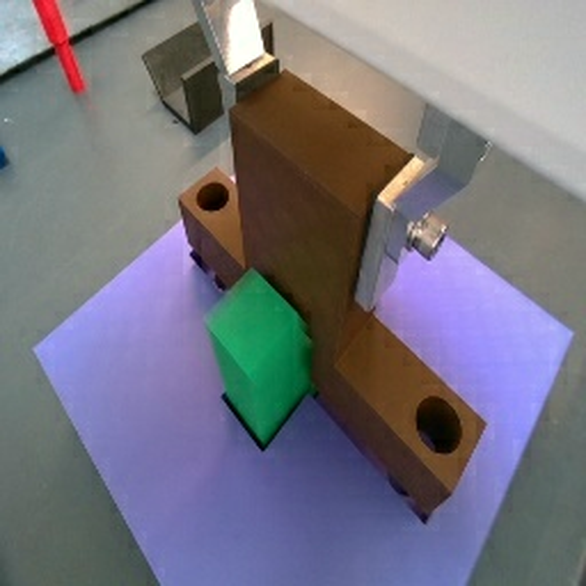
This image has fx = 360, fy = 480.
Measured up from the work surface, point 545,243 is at 0.0 cm.
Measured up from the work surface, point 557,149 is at 20.4 cm.
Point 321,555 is 5.4 cm above the work surface.
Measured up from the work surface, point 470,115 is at 20.2 cm.
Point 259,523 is 5.4 cm above the work surface.
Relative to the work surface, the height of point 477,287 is 5.3 cm.
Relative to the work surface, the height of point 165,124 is 0.0 cm.
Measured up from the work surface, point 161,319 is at 5.4 cm.
